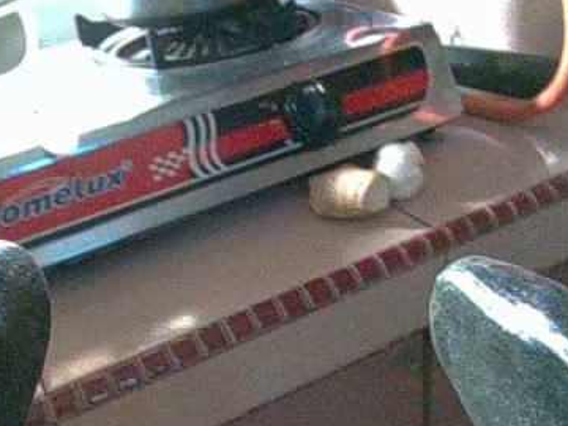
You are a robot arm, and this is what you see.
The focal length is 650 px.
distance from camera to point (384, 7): 856 mm
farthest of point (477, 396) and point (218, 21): Point (218, 21)
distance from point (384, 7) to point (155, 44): 408 mm
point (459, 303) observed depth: 93 mm
